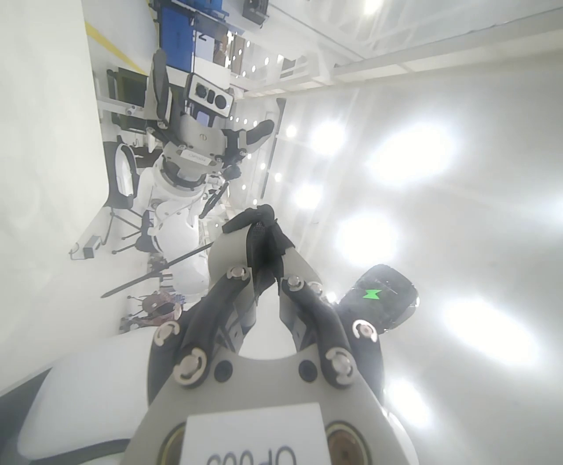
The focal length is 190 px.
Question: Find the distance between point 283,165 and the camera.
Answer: That's 605 cm.

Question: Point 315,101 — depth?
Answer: Estimated at 491 cm.

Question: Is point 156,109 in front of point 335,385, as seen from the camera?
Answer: no

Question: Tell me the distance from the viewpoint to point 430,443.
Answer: I'd say 320 cm.

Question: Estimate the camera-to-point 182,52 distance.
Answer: 427 cm or so.

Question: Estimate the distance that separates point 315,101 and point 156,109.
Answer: roughly 580 cm

